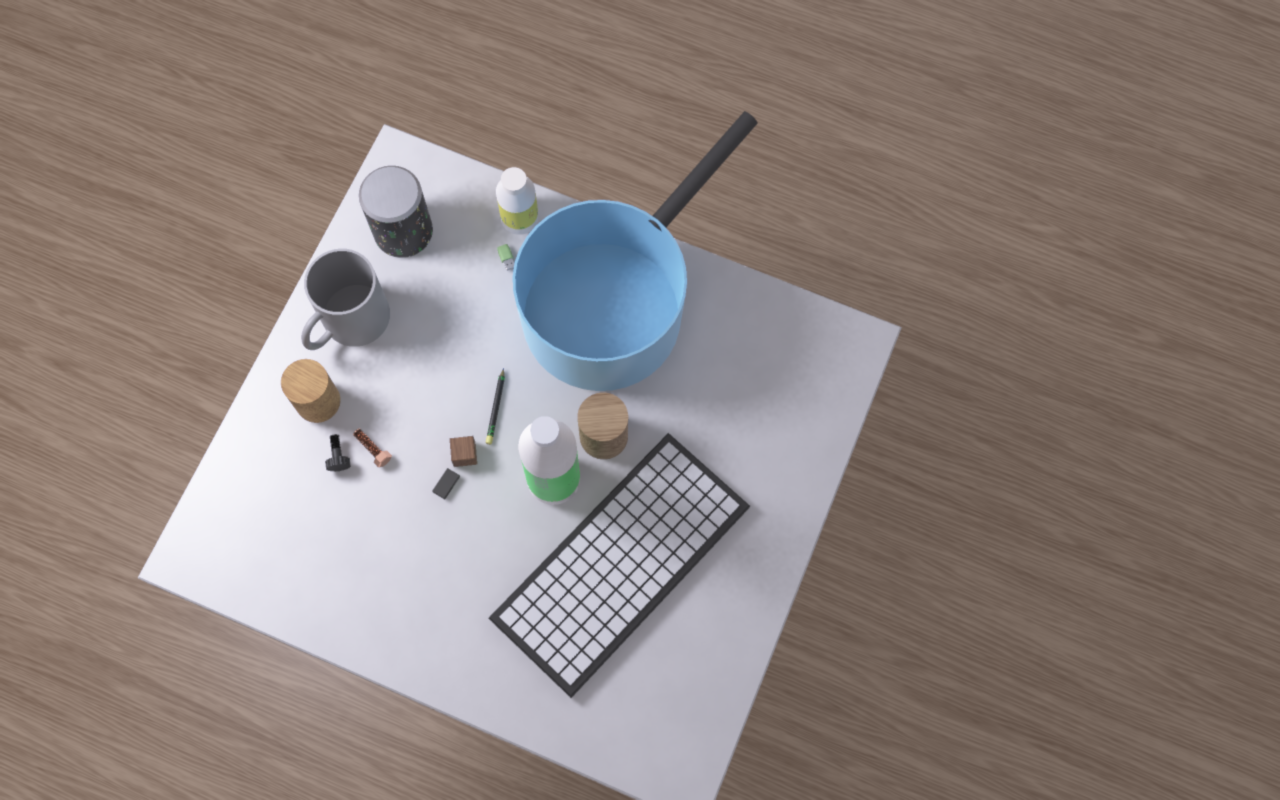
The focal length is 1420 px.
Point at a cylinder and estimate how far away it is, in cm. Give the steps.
Location: (603, 425)
Edges: (578, 426), (627, 426)
Apparent size = 627 − 578 = 49 px
True size ≈ 5.6 cm
Distance from the camera = focal length × true size ÷ apparent size = 1420 × 5.6 ÷ 49 = 162.3 cm
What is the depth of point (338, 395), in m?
1.686
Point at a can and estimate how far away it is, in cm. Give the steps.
Location: (396, 211)
Edges: (381, 167), (410, 256)
Apparent size = √((410 − 381)² + (256 − 167)²) = 94 px
True size ≈ 11.8 cm
Distance from the camera = focal length × true size ÷ apparent size = 1420 × 11.8 ÷ 94 = 178.3 cm
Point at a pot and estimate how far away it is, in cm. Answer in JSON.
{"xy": [609, 283], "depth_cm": 174.4}
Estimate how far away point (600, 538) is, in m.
1.631
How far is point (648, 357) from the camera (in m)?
1.638
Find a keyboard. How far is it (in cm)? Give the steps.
Location: (619, 564)
Edges: (529, 658), (710, 470)
Apparent size = √((710 − 529)² + (658 − 470)²) = 261 px
True size ≈ 30.0 cm
Distance from the camera = focal length × true size ÷ apparent size = 1420 × 30.0 ÷ 261 = 163.2 cm
